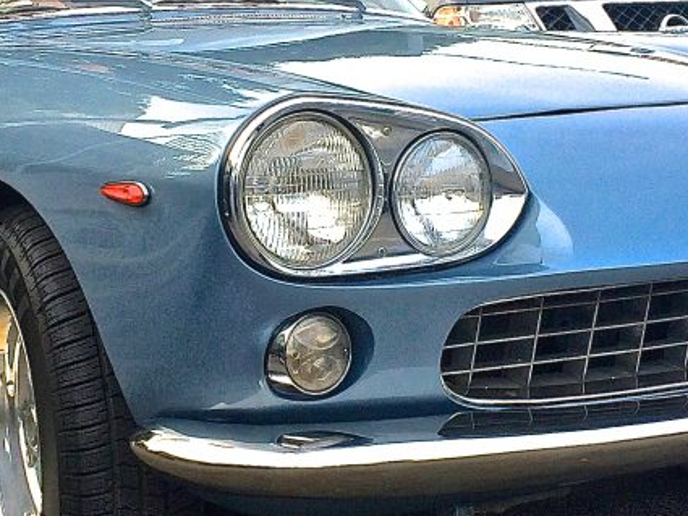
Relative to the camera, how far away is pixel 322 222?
88.2 inches

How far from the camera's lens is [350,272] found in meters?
2.23

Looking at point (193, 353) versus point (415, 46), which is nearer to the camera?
point (193, 353)

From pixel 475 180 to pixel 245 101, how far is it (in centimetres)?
36

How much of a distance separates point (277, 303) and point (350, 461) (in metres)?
0.24

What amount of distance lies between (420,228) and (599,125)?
48cm

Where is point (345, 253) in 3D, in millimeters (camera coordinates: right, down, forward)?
(2, -7, 2237)

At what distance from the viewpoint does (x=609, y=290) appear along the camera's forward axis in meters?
2.36

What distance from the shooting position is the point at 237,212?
86.3 inches

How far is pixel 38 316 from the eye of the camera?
7.99 feet

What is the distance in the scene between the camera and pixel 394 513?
2339mm

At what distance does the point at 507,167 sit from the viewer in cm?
236

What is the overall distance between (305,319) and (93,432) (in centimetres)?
40

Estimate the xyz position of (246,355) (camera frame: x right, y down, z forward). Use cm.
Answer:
(-14, 14, 222)

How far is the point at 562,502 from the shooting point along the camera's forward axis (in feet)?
11.1

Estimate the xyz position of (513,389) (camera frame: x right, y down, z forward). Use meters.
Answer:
(0.25, 0.19, 2.35)

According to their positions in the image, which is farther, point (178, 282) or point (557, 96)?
point (557, 96)

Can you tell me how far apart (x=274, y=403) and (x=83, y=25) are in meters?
1.41

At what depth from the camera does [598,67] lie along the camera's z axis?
300 cm

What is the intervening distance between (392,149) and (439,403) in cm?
37
